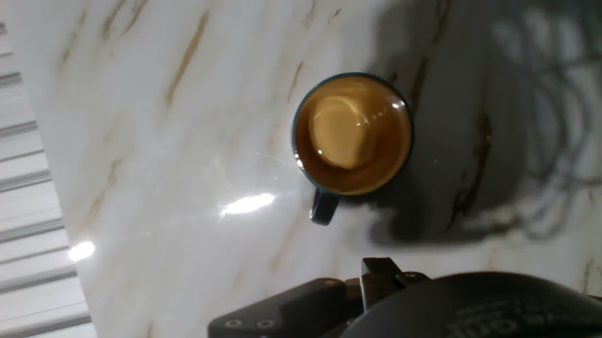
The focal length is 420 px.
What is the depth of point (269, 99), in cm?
37.9
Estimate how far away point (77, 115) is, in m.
0.377
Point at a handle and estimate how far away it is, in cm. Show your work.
Pixel: (324, 198)
Endpoints: (313, 204), (334, 211)
Apparent span = sqrt((334 - 313)**2 + (211 - 204)**2) = 22 px
Real span ~ 1.6 cm
Depth = focal length * real span / apparent span = 420 * 1.6 / 22 = 30.5 cm
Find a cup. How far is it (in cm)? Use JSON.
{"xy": [352, 125], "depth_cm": 37.9}
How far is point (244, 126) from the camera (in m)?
0.380
